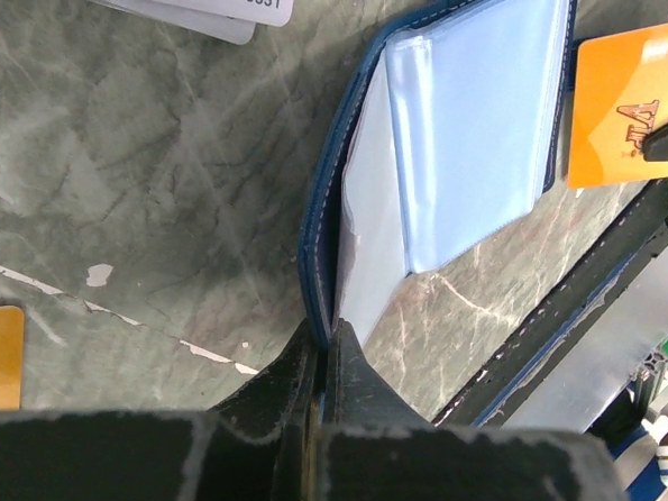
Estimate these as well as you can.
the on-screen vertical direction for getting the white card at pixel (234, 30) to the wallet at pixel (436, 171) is down
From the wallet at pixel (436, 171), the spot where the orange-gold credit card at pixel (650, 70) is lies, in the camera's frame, 3.4 in to the right, 1.7 in up and 0.8 in forward.
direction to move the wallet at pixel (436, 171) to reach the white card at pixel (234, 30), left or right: left
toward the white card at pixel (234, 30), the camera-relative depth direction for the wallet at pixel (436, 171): closer
